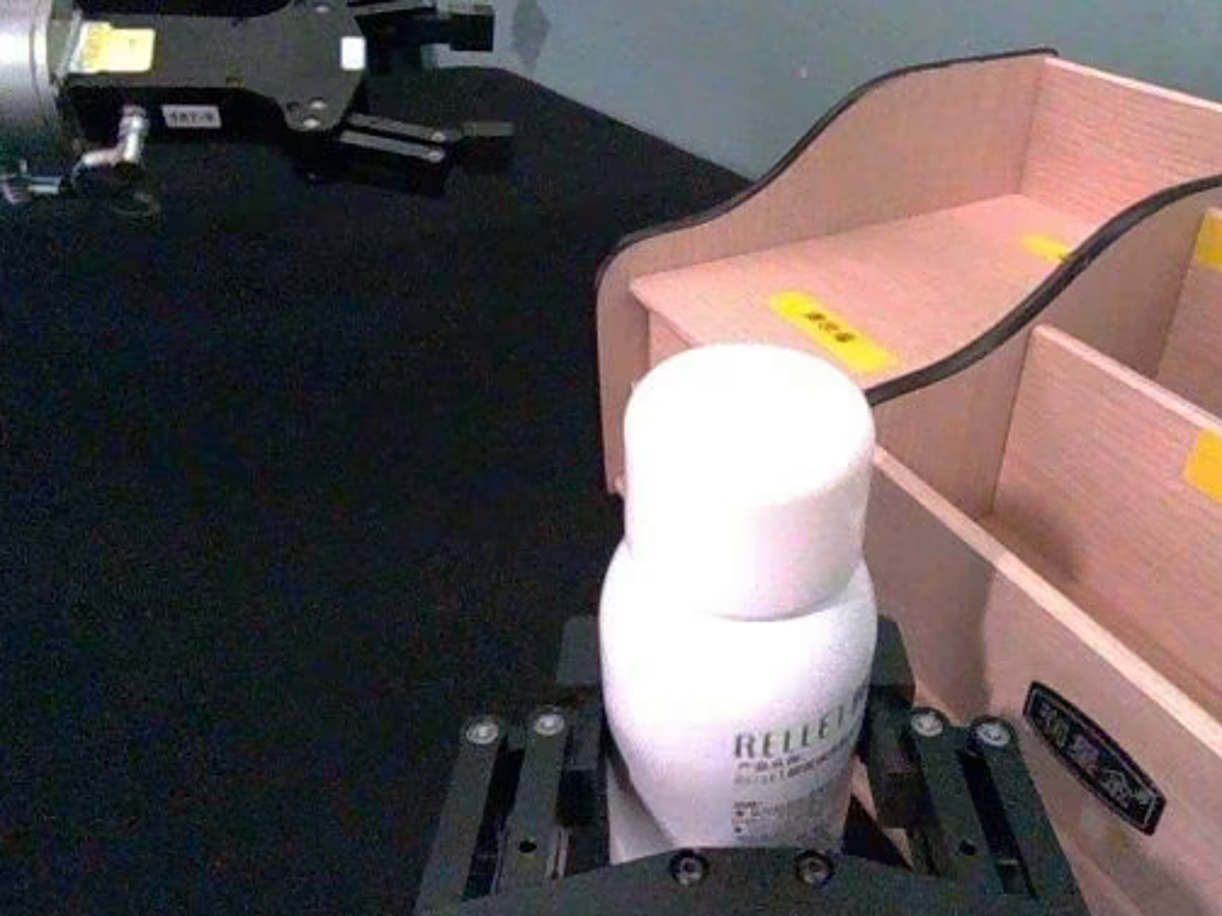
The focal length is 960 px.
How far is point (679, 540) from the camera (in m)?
0.117
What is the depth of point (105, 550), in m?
0.314
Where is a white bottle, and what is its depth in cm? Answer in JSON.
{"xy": [737, 598], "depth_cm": 11.9}
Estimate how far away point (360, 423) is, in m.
0.379
